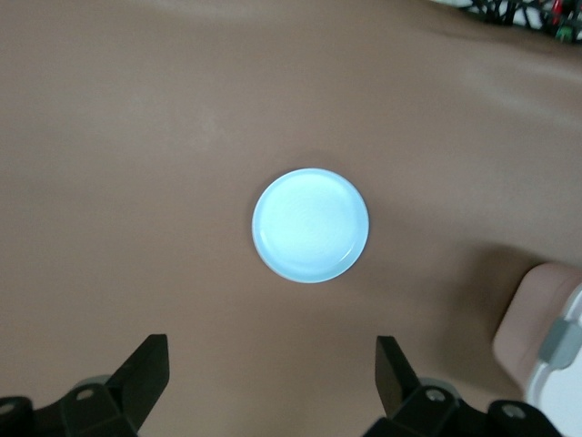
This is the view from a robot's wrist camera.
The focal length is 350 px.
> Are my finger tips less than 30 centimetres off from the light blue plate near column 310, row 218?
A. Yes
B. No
B.
